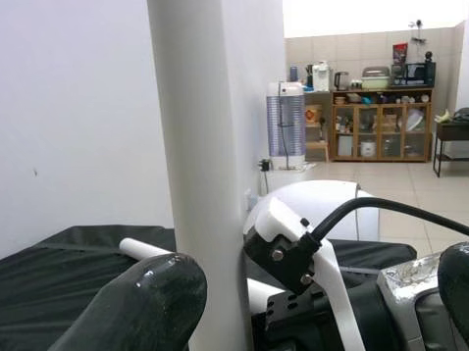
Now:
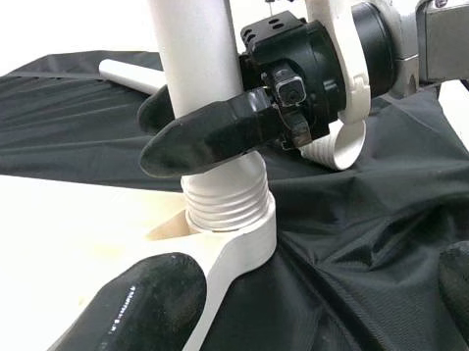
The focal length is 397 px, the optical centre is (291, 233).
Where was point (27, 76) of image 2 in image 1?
[54, 248]
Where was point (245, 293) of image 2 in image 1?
out of view
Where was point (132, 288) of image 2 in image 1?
on the gripper
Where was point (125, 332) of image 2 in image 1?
on the gripper
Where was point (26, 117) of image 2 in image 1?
[49, 290]
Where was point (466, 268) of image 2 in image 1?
on the gripper
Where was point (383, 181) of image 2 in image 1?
out of view
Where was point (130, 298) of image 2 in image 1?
on the gripper
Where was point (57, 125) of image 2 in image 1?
[76, 299]
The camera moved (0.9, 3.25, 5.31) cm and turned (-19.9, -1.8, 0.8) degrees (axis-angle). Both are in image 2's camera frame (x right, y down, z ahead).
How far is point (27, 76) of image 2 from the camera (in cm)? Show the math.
Same point in image 1: (54, 248)
Lens distortion: too large to triangulate
Depth ≈ 50.0 cm
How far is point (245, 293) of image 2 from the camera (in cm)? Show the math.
Same point in image 1: out of view, so can't triangulate
Depth ≈ 22.0 cm
